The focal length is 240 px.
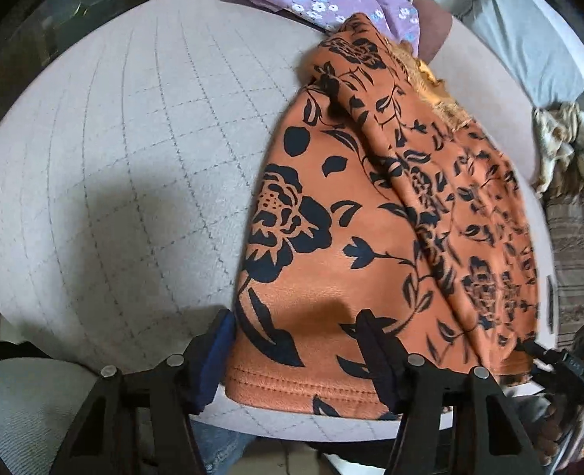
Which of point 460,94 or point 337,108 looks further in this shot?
point 460,94

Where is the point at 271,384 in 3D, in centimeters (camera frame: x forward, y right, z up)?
(9.1, -0.9, -6.4)

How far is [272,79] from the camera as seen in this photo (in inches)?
6.84

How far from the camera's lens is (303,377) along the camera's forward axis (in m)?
0.094

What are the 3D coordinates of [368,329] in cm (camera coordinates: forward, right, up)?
(9.1, 3.2, -3.8)

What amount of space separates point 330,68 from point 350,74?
18 mm

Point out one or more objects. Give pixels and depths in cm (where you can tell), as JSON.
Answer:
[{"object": "purple cloth", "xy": [326, 4]}, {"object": "quilted round table", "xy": [132, 148], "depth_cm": 11.5}, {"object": "grid-lined table", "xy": [120, 171], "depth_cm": 10.9}, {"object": "orange floral garment", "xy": [333, 233], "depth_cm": 12.7}]

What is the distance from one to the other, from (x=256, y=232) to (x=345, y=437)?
0.137m

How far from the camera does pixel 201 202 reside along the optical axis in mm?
120

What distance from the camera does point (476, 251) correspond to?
176mm

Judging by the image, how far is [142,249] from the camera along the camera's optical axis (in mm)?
102

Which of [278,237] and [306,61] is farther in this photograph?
[306,61]

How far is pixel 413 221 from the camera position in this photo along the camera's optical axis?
14.9 centimetres

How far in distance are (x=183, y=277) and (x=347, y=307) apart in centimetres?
8.2

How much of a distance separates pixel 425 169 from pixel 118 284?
0.787 ft

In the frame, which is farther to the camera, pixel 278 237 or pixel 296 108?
pixel 296 108

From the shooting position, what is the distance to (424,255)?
0.148 meters

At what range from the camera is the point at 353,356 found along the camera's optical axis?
0.103m
